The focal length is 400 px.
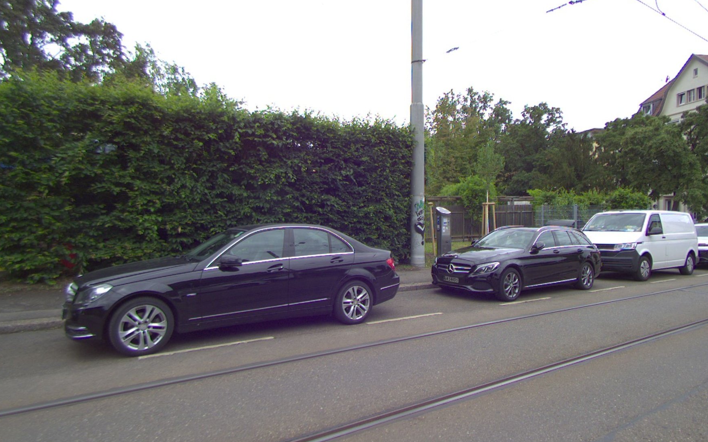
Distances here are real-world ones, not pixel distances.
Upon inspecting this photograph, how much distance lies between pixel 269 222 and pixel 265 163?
130cm

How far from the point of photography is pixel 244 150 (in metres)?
9.08

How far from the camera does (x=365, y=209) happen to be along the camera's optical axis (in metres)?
10.7

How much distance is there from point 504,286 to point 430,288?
1653 mm

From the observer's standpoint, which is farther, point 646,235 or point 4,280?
point 646,235

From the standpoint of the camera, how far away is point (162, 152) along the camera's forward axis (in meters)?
7.99

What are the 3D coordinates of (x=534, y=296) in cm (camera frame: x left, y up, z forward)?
(-362, -145, 798)

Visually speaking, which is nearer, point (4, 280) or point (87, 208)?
point (4, 280)

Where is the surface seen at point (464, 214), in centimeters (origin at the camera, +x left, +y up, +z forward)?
(-590, 33, 2121)

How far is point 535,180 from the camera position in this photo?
131 feet

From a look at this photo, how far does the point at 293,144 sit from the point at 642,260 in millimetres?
9966

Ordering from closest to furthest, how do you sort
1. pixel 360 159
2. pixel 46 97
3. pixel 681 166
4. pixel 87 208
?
pixel 46 97 → pixel 87 208 → pixel 360 159 → pixel 681 166

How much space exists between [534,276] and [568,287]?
1.60 meters

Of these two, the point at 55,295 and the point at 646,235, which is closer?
the point at 55,295

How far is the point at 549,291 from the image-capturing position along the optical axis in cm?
859

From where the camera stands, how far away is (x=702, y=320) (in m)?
6.00

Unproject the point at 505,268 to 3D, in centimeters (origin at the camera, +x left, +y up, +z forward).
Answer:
(-297, -89, 782)

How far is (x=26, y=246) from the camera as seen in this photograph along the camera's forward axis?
738 centimetres

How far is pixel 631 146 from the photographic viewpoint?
85.5 feet

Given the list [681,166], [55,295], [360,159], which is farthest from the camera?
[681,166]

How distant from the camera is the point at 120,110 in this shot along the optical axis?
24.6 feet

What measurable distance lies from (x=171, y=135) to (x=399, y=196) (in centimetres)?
611

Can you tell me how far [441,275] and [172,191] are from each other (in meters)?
6.43
